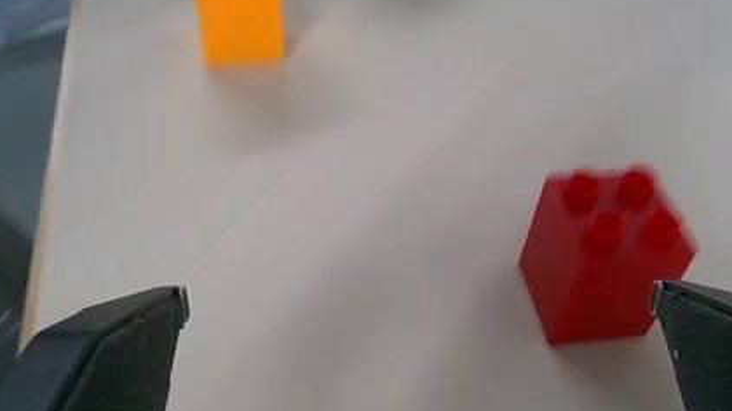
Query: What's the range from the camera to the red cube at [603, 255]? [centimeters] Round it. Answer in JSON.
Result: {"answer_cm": 17}
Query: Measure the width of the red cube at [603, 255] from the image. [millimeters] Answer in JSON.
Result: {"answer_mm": 49}
